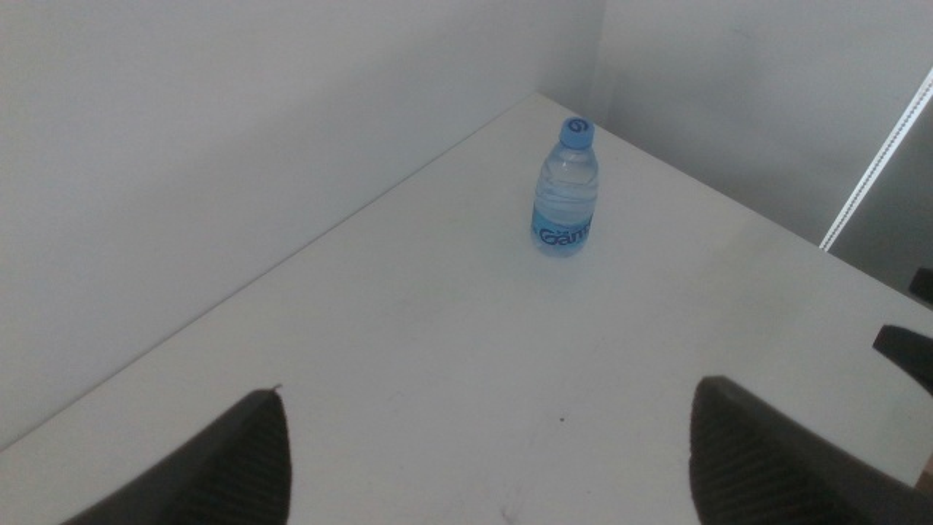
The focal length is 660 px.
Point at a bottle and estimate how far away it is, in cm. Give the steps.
Location: (566, 190)
Opposite edges: (538, 178), (599, 190)
Size in the image = sqrt((599 - 538)^2 + (190 - 178)^2) = 62 px
Real size ≈ 6.2 cm
Depth = focal length * real size / size in the image = 660 * 6.2 / 62 = 66.0 cm
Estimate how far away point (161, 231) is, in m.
0.597
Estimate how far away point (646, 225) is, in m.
0.766
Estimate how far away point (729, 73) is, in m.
0.875
